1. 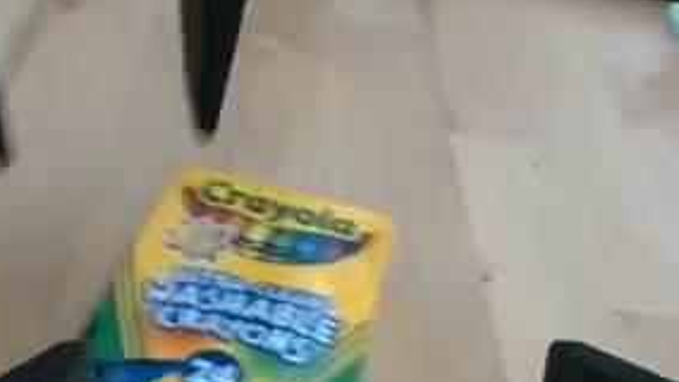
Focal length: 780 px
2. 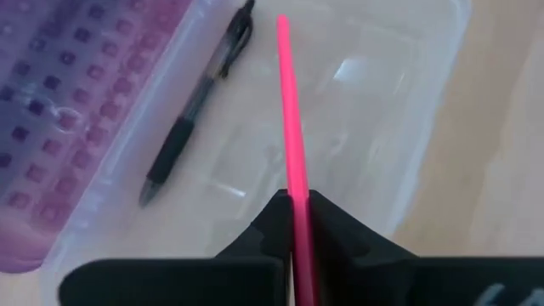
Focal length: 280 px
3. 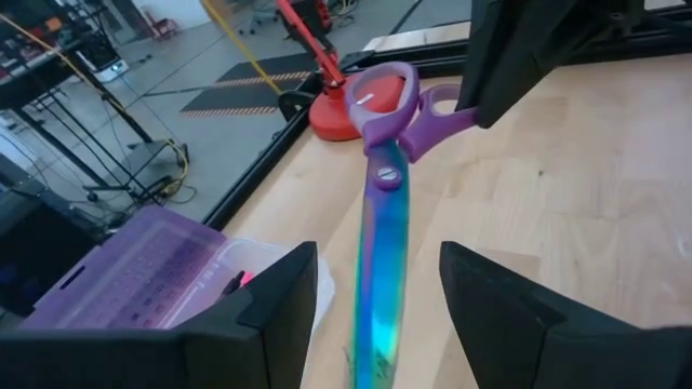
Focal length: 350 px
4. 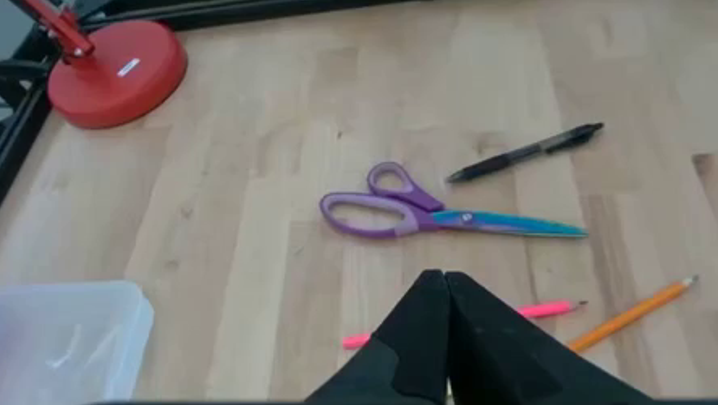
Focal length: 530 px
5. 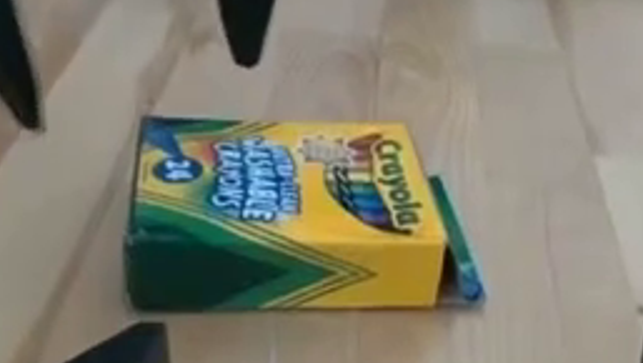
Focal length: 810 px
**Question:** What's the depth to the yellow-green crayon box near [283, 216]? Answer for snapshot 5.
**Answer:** 249 millimetres.

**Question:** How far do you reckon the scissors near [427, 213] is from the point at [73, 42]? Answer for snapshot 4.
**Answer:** 399 millimetres.

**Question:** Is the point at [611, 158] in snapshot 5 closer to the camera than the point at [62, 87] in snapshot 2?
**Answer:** Nope.

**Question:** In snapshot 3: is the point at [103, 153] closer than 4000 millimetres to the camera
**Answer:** Yep.

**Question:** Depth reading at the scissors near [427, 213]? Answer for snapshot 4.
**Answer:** 411 millimetres.

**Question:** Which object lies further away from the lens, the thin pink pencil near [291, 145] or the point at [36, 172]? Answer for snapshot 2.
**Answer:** The point at [36, 172].

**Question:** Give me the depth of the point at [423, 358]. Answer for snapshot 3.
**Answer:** 242 millimetres.

